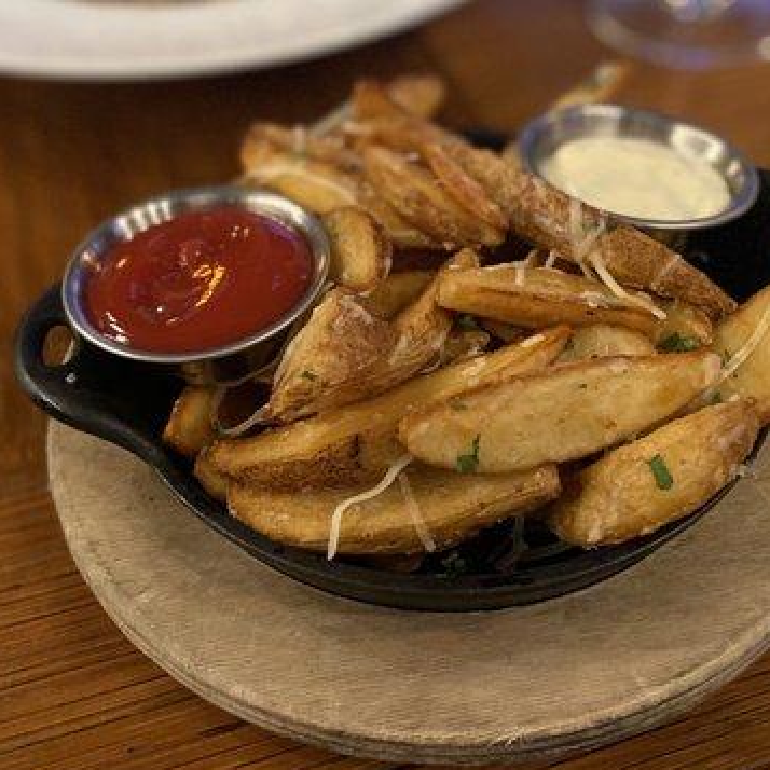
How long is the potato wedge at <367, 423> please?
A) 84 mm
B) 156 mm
A

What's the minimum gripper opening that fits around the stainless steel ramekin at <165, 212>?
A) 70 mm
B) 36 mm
A

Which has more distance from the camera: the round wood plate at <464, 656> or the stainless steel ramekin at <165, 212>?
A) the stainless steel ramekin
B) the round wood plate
A

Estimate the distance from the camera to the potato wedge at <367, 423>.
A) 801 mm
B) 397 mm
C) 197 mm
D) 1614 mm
B

